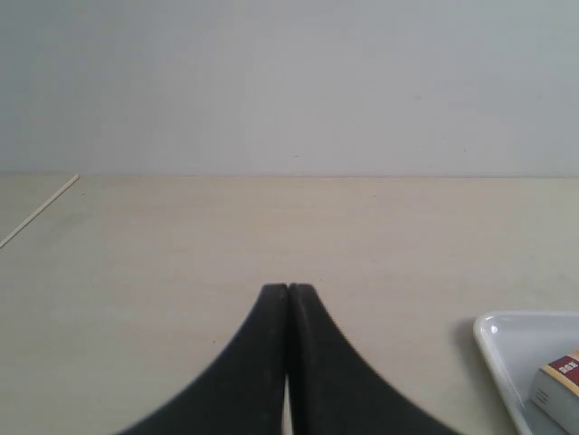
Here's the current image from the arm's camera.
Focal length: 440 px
Question: What is the range offset of the tray near (493, 349) behind the medicine box near (555, 390)? Give it in inches.
Answer: 2.4 inches

Question: which is deeper the pale table near (181, 253) or the plain grey wall near (289, 82)
Answer: The plain grey wall

Question: Which one is farther, camera-wise: the spot at (457, 78) or the spot at (452, 254)?
Answer: The spot at (457, 78)

Question: What's the camera's distance to the spot at (53, 421)? Give it in inches.
Answer: 12.8 inches

Question: does the spot at (353, 28) sit further than 10 inches away from the lens
Answer: Yes

Question: Tell me if the spot at (328, 46) is beyond 10 inches from the camera.
Answer: Yes

